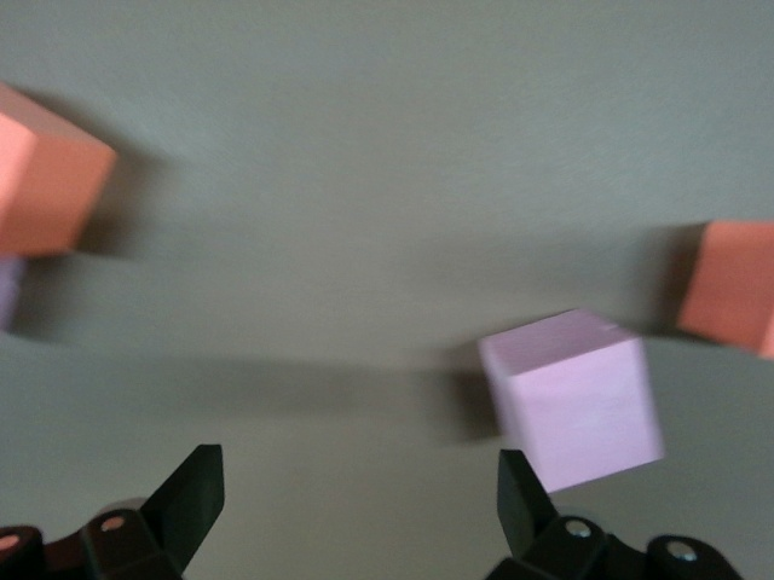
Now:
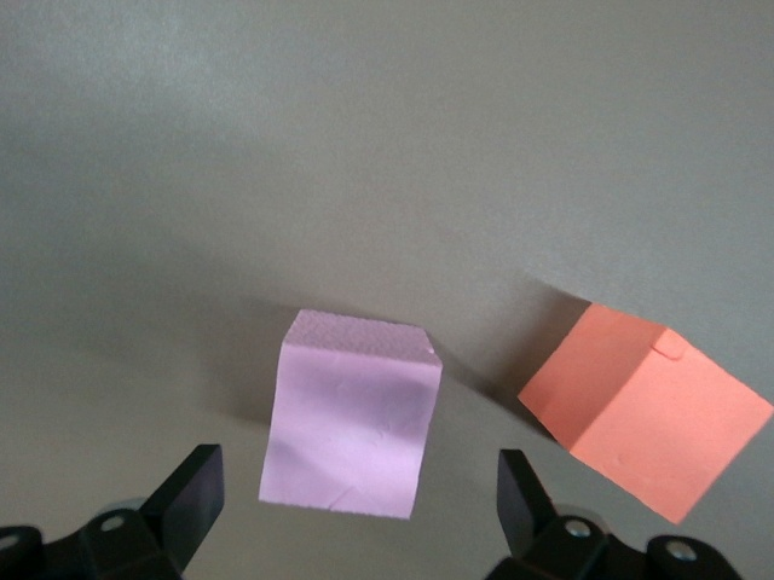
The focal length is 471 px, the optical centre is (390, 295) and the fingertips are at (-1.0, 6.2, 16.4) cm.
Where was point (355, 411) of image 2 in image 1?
[585, 400]
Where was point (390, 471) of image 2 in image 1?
[632, 430]
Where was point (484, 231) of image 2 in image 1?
[596, 209]
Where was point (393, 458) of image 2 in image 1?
[630, 419]
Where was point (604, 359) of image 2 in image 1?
[750, 267]
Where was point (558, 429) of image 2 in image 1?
[737, 339]
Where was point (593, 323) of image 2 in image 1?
[720, 238]
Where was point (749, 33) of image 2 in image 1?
out of view
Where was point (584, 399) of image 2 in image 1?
[748, 305]
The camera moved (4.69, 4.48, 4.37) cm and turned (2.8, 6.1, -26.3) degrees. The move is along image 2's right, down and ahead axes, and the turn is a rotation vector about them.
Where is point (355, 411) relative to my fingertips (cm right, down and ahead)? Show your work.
Same point in image 1: (585, 400)
Lens distortion: small
Corrected for the turn = (585, 400) rotated by (-2.8, -6.1, 26.3) degrees = (463, 484)
Parallax in x = 463 - 355 = 108 px
Pixels from centre = 463 - 390 = 73 px
Depth = (focal length * move right - pixels from centre * move ahead) / parallax = (471 * 4.69 - 73 * 4.37) / 108 = (2208.99 - 319.01) / 108 = 1889.98 / 108 = 17.5 cm
Right of the camera = (x - centre x) * depth / focal length = (355 - 390) * 17.5 / 471 = -1.3 cm
Down from the camera = (y - centre y) * depth / focal length = (411 - 295) * 17.5 / 471 = 4.3 cm
From the fingertips = (right, down, depth) - fingertips = (-1.3, 4.3, 17.5) - (-1.0, 6.2, 16.4) = (-0.3, -1.9, 1.1) cm
If I closed now, would that point be between the fingertips? maybe
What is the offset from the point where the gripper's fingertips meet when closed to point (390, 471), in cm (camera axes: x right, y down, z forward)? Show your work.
Same point in image 1: (632, 430)
Lens distortion: small
Corrected for the turn = (632, 430) rotated by (-2.8, -6.1, 26.3) degrees = (491, 530)
Parallax in x = 491 - 390 = 101 px
Pixels from centre = 491 - 390 = 101 px
Depth = (focal length * move right - pixels from centre * move ahead) / parallax = (471 * 4.69 - 101 * 4.37) / 101 = (2208.99 - 441.37) / 101 = 1767.62 / 101 = 17.5 cm
Right of the camera = (x - centre x) * depth / focal length = (390 - 390) * 17.5 / 471 = 0.0 cm
Down from the camera = (y - centre y) * depth / focal length = (471 - 295) * 17.5 / 471 = 6.5 cm
From the fingertips = (right, down, depth) - fingertips = (0.0, 6.5, 17.5) - (-1.0, 6.2, 16.4) = (1.0, 0.3, 1.1) cm
If I closed now, would that point be between the fingertips? maybe
